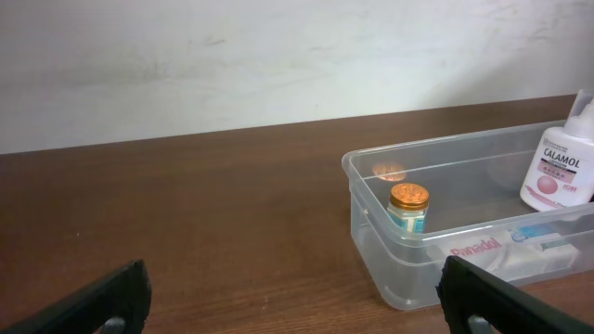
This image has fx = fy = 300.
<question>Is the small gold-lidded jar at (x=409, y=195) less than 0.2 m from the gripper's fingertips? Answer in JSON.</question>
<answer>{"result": false}</answer>
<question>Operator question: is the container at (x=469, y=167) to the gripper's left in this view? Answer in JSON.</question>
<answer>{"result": false}</answer>
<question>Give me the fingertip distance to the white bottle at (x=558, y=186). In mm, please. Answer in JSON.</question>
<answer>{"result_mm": 378}</answer>
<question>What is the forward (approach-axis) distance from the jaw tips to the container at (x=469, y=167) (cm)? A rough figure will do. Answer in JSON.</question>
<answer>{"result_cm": 25}</answer>
